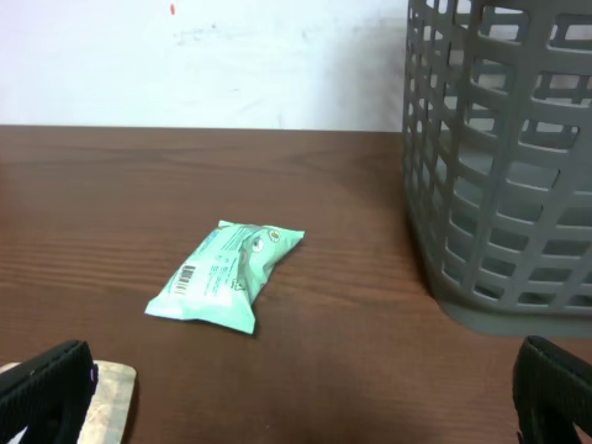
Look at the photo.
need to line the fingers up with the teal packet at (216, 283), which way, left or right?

left

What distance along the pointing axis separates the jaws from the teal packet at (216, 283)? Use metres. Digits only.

0.174

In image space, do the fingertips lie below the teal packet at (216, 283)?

yes

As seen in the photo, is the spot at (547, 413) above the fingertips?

no

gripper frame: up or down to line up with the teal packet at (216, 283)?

down

